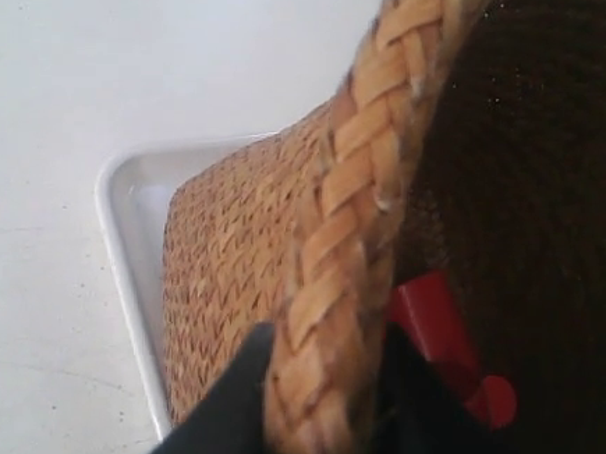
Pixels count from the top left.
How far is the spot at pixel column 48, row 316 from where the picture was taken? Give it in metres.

0.308 m.

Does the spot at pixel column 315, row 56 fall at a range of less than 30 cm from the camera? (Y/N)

N.

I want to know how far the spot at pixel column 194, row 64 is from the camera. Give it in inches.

16.0 in.

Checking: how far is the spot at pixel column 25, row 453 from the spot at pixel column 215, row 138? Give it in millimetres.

178 mm.

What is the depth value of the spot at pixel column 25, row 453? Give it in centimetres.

28.3 cm.

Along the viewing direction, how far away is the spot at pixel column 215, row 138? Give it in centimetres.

37.7 cm.

